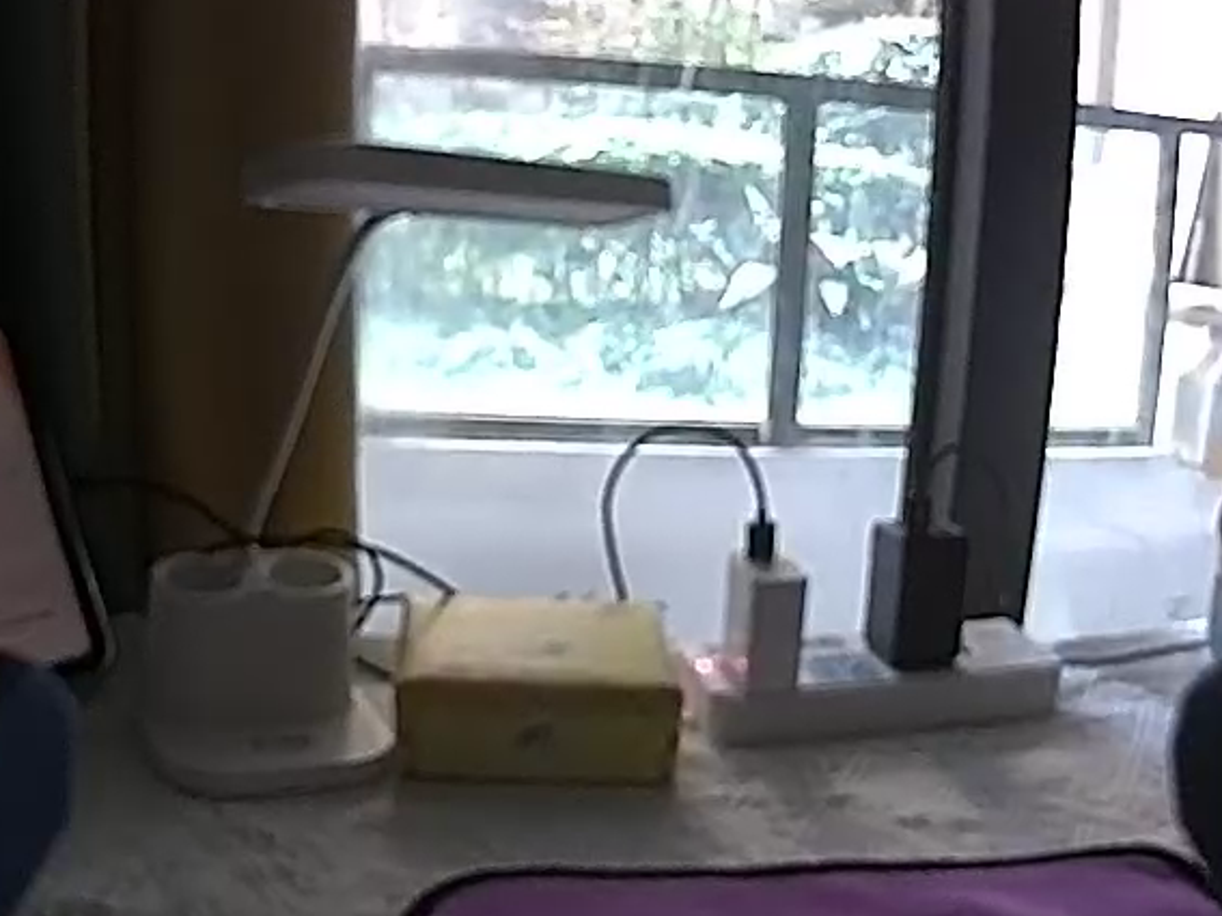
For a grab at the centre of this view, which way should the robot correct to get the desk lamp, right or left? left
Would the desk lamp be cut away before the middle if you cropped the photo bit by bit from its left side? yes
